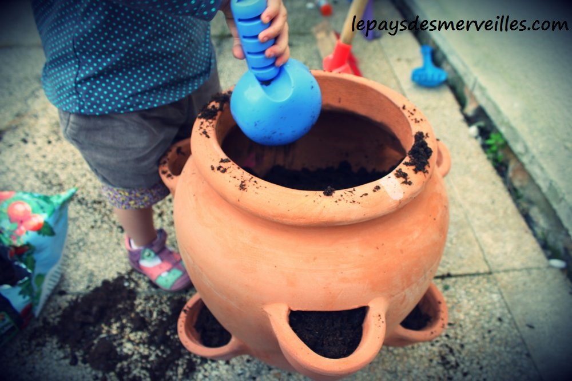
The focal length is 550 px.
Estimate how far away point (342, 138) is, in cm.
79.1
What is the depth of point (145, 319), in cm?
81.1
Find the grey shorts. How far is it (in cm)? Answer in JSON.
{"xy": [134, 145], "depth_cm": 69.2}
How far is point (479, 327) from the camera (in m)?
0.812
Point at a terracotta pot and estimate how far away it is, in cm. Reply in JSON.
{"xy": [313, 229], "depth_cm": 56.3}
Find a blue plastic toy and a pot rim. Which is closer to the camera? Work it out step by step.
Blue plastic toy: at (428, 70), depth ≈ 119.9 cm
Pot rim: at (316, 200), depth ≈ 54.3 cm
Comparison: 54.3 < 119.9
Closer to the camera: pot rim
